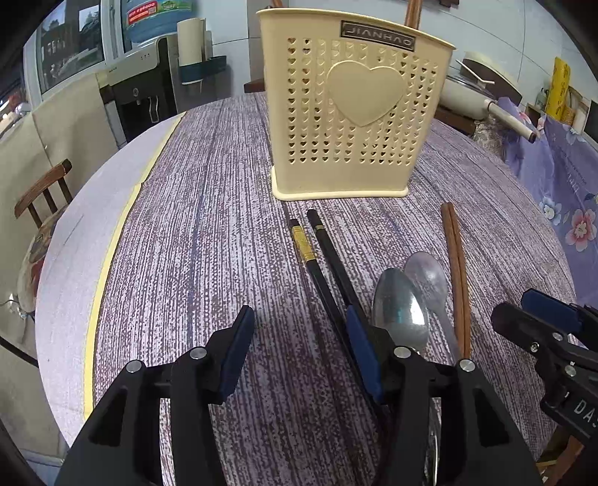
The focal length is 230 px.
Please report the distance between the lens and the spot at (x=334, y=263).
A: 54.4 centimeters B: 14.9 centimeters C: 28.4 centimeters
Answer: B
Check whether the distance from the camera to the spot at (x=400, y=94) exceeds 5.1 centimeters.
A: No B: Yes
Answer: B
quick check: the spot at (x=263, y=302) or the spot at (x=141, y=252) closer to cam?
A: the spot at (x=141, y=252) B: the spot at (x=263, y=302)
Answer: B
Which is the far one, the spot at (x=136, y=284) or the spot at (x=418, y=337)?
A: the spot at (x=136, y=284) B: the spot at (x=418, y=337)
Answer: A
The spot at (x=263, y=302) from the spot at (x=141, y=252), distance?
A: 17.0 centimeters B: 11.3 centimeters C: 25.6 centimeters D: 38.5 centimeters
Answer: B
